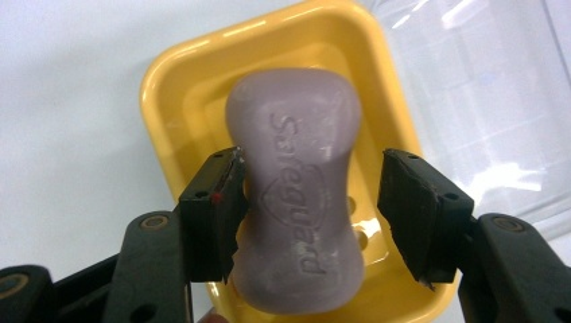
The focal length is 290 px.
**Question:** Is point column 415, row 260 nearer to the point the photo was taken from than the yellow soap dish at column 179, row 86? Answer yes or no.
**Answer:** Yes

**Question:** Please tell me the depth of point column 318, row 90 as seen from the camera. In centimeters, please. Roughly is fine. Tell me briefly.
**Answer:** About 9 cm from the camera.

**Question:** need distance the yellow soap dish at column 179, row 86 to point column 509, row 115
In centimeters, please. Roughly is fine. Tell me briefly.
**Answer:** It's about 16 cm.

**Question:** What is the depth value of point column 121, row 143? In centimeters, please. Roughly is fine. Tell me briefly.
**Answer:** That's 14 cm.

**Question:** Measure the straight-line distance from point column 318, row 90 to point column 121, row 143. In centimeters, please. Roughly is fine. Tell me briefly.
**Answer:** Looks like 10 cm.

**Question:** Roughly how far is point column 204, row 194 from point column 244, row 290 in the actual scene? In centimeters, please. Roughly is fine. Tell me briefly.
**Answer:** About 6 cm.

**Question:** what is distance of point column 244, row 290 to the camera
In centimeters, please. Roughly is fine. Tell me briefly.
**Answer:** About 11 cm.

